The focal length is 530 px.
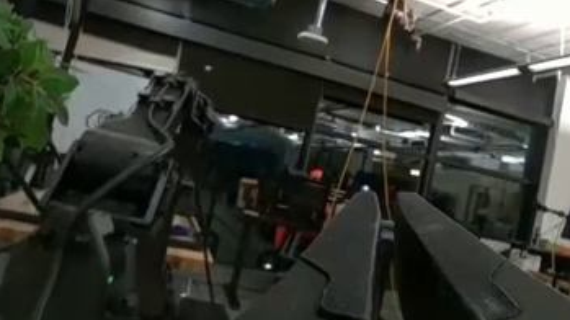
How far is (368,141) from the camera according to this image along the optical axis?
5263 mm

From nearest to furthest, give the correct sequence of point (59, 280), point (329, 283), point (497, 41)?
point (329, 283), point (59, 280), point (497, 41)

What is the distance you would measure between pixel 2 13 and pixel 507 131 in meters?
5.335

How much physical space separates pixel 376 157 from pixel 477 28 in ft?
5.152

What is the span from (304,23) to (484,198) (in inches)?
99.33

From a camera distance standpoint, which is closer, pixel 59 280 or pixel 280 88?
pixel 59 280

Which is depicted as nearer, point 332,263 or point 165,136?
point 332,263

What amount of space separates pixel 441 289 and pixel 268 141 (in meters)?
5.050

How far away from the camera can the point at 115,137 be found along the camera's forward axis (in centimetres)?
41.6

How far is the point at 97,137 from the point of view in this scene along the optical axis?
16.32 inches

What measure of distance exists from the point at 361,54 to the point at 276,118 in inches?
41.98

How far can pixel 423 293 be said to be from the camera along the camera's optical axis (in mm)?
80

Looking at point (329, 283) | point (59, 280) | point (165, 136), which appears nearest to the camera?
point (329, 283)

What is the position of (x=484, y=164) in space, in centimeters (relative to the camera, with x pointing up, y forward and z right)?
(-4.5, 526.1, 203.4)

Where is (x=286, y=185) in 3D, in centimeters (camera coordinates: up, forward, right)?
(-20.7, 448.7, 2.7)

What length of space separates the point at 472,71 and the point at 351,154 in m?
1.520

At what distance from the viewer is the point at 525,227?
517.8 centimetres

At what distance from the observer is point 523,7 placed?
4.189m

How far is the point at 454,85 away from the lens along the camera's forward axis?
207.81 inches

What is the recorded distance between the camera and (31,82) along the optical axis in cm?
66.5

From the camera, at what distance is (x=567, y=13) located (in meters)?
4.021

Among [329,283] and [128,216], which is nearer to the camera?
[329,283]

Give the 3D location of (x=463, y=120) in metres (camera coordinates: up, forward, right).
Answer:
(0.407, 5.287, 1.825)
